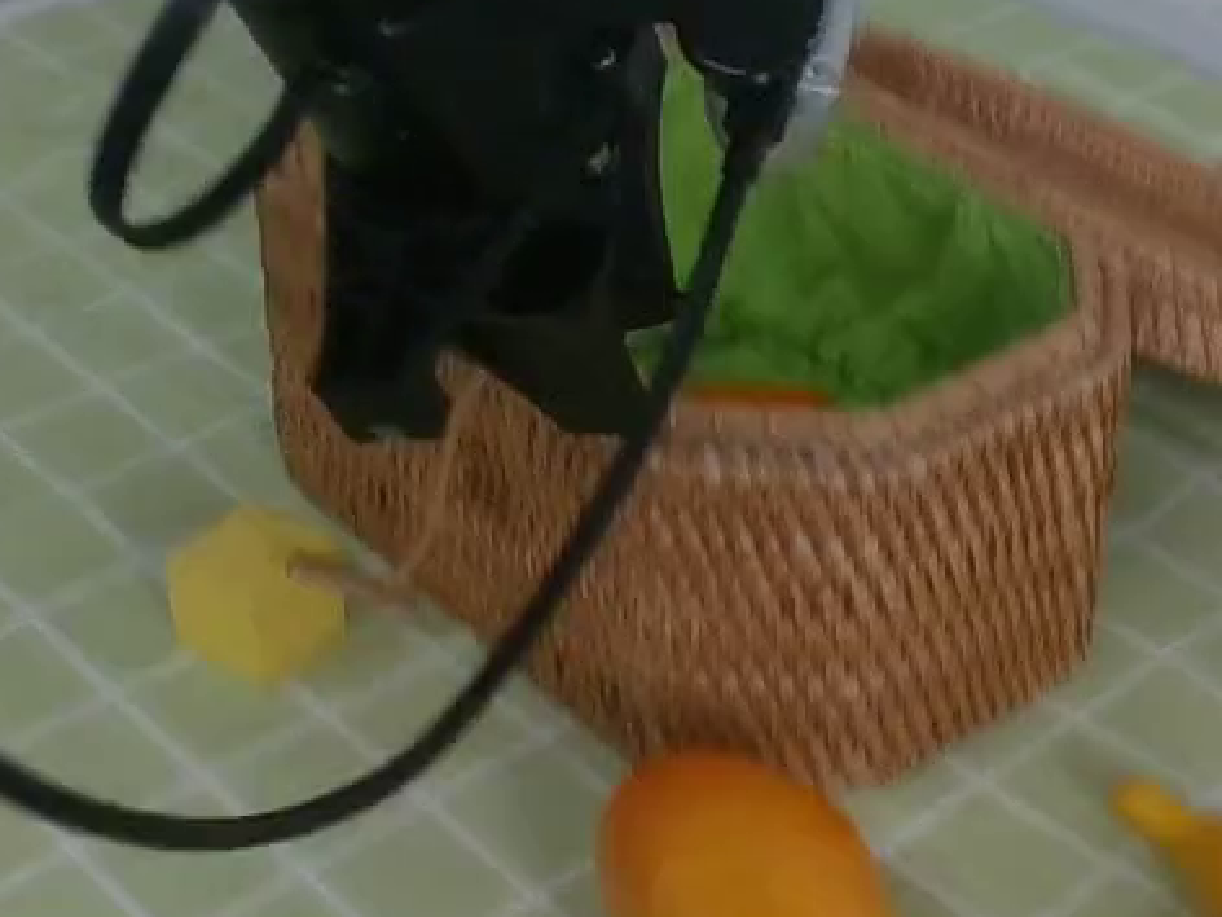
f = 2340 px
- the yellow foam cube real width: 49 mm
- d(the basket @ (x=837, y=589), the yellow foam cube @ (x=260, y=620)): 175 mm
